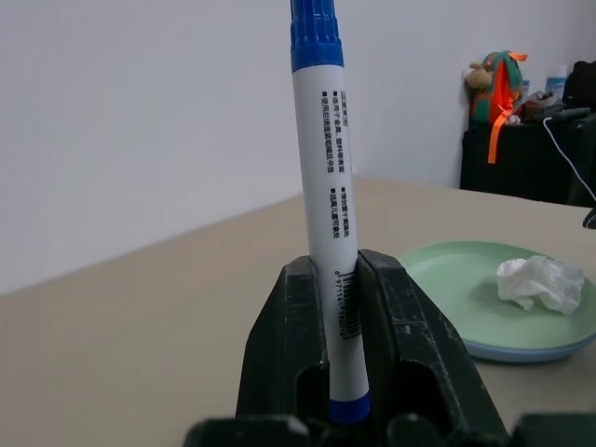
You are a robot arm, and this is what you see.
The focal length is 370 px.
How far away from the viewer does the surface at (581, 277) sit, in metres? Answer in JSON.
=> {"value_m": 0.322}
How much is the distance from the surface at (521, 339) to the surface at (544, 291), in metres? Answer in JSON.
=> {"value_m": 0.051}
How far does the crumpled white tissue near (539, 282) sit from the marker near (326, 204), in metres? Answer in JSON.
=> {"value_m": 0.324}
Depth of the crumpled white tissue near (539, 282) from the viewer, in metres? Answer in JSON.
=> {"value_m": 0.328}
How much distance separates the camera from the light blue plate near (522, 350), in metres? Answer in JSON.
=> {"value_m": 0.282}
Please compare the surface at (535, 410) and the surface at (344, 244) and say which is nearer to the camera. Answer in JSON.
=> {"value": "surface at (344, 244)"}
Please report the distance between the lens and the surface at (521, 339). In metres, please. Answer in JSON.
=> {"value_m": 0.311}
